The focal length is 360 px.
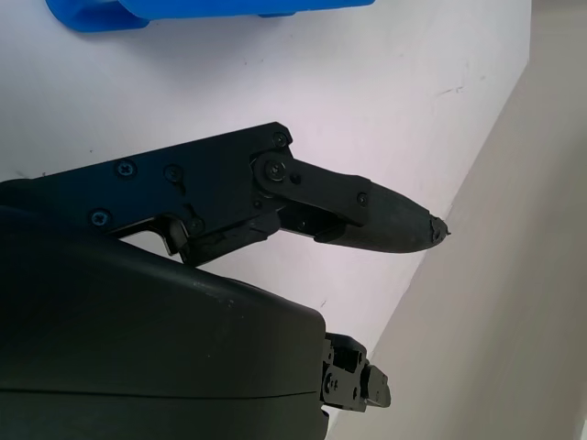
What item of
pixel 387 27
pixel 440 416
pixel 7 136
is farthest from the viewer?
pixel 440 416

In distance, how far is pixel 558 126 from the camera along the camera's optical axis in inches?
28.25

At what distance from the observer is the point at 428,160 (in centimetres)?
53.9

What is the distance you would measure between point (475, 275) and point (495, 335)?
0.102 meters

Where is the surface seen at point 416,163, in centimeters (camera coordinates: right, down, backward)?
(16.4, -8.1, -51.1)

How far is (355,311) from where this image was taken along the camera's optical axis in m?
0.481

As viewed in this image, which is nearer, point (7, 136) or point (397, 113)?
point (7, 136)

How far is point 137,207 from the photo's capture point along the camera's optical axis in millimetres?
70

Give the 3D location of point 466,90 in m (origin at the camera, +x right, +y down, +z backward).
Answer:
(0.272, -0.216, -0.590)

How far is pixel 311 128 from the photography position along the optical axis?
1.077ft

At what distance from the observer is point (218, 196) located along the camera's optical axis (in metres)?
0.079

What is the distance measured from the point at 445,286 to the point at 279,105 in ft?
1.540

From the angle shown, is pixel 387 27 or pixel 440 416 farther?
pixel 440 416

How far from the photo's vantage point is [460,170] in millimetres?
654

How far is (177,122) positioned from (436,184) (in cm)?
46.1

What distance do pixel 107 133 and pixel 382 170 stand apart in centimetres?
31.8

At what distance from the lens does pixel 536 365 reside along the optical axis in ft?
1.839

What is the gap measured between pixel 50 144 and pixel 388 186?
1.212ft

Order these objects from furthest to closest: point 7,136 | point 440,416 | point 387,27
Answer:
point 440,416
point 387,27
point 7,136

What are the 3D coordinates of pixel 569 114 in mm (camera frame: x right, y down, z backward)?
(543, -217, -724)

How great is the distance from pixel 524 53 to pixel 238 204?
93.0 centimetres

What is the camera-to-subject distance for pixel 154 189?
72mm

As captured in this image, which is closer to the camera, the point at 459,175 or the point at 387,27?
the point at 387,27
